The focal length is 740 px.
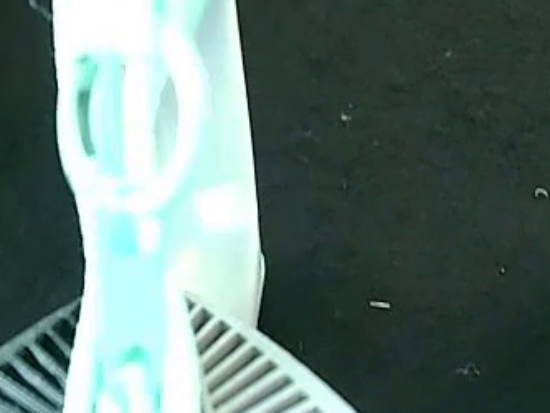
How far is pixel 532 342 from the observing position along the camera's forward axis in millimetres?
302

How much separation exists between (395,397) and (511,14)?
167 millimetres

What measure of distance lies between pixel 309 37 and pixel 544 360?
0.543 feet

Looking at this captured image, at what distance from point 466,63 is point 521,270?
8.9cm

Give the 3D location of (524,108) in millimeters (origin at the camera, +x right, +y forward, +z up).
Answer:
(102, 319, 41)

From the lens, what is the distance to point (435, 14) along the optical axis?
0.332 m

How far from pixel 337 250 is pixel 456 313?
53 mm

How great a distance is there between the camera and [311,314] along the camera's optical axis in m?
0.315

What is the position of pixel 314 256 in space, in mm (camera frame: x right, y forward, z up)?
(17, 320, -21)

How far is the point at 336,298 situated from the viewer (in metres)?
0.315

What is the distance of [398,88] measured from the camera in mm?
329

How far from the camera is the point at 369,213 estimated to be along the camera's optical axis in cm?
32.0

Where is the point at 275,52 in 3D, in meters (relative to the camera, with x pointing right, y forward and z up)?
(0.000, 0.338, 0.070)

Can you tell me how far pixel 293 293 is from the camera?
31.8cm

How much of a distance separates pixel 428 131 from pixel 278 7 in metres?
0.089

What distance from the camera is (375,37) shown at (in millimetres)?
334

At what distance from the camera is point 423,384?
304 mm

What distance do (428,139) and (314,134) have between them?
4.8 cm
